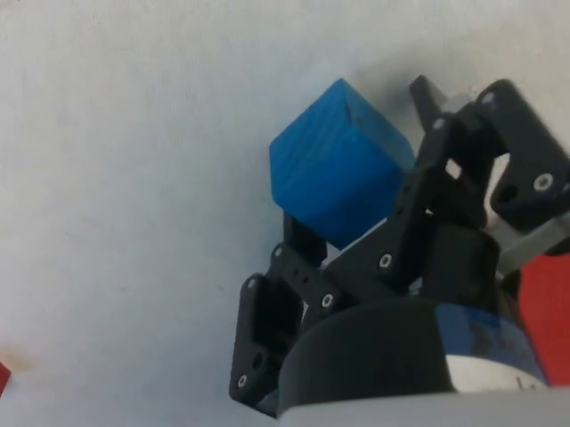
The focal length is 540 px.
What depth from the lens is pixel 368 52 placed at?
0.792 feet

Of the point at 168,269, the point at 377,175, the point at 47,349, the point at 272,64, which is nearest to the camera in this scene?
the point at 377,175

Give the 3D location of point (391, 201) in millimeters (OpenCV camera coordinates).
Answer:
(44, -9, 230)

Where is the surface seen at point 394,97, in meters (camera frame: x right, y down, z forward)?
(0.051, -0.059, 0.255)

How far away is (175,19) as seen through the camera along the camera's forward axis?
230 mm

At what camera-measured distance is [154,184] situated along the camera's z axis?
0.924 ft

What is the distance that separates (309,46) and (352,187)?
6.6 cm

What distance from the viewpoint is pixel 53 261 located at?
313 mm

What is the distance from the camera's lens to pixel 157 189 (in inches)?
11.17

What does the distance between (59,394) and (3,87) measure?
23.9cm

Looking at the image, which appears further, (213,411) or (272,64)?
(213,411)

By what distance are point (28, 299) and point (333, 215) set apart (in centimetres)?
20.8

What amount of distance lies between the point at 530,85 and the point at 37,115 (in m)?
0.230

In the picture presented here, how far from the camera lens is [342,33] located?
23.6 centimetres

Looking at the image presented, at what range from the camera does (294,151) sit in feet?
0.785

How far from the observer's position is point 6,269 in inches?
12.45

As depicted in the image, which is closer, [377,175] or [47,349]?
[377,175]

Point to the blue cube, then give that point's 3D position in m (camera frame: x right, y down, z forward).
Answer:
(338,169), at (0.021, -0.022, 0.220)
